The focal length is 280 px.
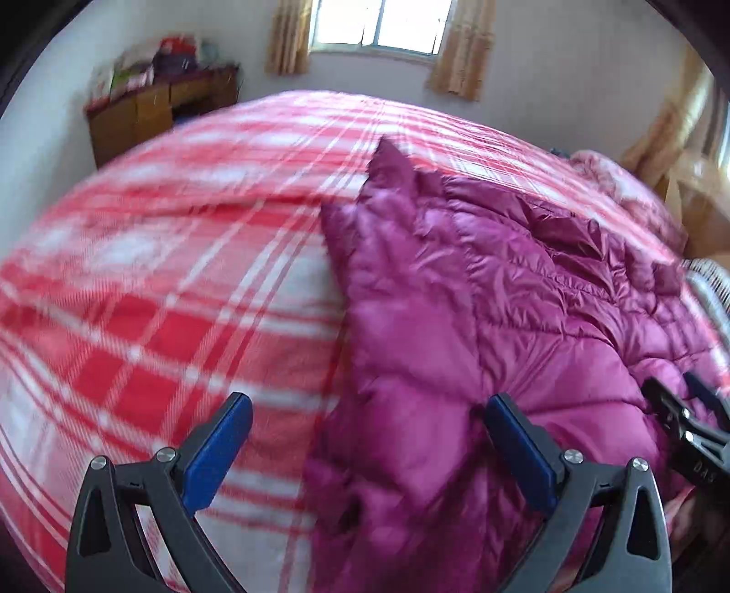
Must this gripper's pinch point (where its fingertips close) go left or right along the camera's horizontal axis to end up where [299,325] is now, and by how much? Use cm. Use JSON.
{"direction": "left", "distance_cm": 3.5}

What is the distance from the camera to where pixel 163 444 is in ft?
0.290

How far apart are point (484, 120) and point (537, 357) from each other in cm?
222.8

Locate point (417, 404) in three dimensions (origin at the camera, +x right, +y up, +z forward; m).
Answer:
(0.017, -0.032, 0.094)

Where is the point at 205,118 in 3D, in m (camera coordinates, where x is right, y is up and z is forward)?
(-0.461, 0.557, 0.547)

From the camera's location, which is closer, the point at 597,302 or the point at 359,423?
the point at 359,423

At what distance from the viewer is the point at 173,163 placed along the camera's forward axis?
0.295 metres

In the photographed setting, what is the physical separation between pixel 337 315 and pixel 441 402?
3.01 inches

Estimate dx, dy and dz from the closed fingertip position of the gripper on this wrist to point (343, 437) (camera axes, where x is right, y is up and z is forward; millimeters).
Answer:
(-9, -10, -35)

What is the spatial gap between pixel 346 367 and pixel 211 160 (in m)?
0.358

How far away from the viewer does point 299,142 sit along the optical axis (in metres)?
0.373

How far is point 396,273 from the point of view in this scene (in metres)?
0.127

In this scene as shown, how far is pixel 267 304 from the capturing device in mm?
150

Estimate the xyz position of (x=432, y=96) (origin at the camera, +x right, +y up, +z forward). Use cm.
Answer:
(47.1, 160.1, 155.8)

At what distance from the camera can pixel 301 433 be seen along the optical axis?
0.358ft

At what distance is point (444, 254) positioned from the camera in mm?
143

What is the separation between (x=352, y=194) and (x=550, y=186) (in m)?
0.471

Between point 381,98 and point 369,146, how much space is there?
1.833m

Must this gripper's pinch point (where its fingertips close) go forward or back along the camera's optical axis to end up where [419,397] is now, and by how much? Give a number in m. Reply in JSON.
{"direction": "back", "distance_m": 0.035}

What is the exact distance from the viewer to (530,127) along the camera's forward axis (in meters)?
1.511

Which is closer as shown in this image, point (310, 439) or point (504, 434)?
point (504, 434)

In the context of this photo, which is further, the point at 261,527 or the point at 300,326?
the point at 300,326

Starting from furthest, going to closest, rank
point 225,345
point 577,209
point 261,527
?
1. point 577,209
2. point 225,345
3. point 261,527

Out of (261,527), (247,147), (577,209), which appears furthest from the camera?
(577,209)

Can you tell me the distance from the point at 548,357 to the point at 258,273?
16.8cm

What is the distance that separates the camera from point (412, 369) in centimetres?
10.0

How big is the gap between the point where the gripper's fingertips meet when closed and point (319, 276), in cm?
7.6
